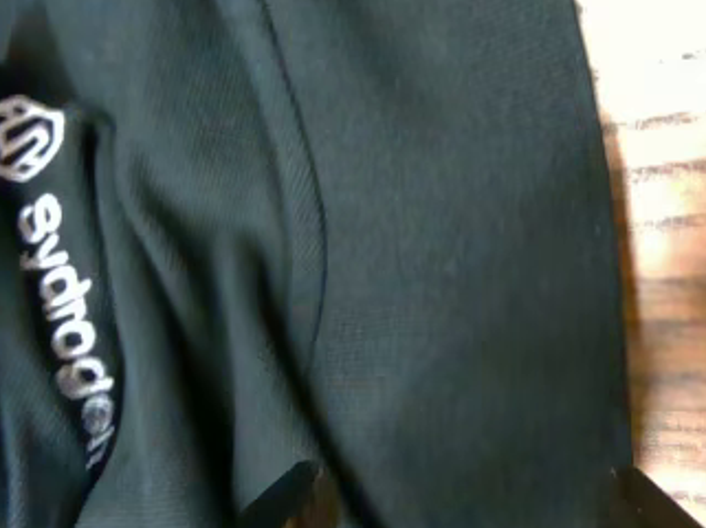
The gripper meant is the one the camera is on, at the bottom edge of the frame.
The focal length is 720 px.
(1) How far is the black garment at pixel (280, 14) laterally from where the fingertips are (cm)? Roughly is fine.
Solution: left 4 cm
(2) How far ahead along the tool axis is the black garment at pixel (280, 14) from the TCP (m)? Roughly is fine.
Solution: 0.07 m
